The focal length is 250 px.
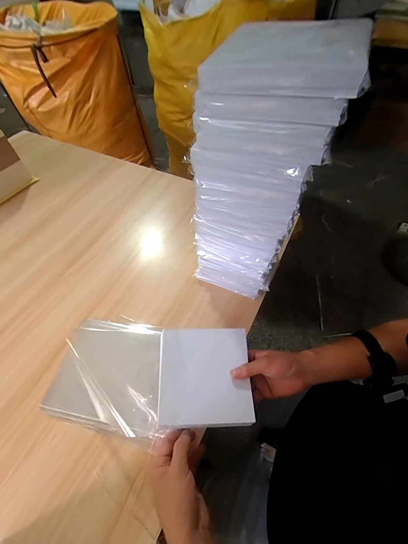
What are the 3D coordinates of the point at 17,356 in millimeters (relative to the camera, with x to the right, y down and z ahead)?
(-397, 179, 530)

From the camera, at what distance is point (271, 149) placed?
11.04 inches

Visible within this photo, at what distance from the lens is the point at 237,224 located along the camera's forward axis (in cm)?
40.5

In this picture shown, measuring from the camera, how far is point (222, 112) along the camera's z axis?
265 mm

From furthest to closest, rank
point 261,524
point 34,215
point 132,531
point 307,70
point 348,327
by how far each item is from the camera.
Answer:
point 348,327, point 34,215, point 261,524, point 132,531, point 307,70

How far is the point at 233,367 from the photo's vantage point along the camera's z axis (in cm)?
43.0

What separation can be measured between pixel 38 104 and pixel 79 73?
0.318 meters

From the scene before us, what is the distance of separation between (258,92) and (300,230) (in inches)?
65.34

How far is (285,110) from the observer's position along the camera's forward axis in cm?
24.2

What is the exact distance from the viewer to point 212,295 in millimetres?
586

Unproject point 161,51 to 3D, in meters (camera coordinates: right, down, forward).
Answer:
(-0.174, -0.900, 1.019)

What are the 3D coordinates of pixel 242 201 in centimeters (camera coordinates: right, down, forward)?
(5.6, -10.3, 36.5)

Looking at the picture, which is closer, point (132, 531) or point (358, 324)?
point (132, 531)

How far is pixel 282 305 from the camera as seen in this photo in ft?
4.842

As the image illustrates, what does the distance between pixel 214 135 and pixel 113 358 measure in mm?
510

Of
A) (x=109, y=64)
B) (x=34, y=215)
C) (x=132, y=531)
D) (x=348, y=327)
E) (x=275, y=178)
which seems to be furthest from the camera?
(x=109, y=64)

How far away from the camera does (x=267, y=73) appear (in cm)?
22.8

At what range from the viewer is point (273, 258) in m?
0.440

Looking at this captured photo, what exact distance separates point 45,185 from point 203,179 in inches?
29.86

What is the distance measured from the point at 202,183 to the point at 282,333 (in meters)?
1.215

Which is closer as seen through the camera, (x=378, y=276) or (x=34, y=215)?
(x=34, y=215)

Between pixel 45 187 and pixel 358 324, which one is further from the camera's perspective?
pixel 358 324

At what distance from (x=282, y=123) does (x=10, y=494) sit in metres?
0.668
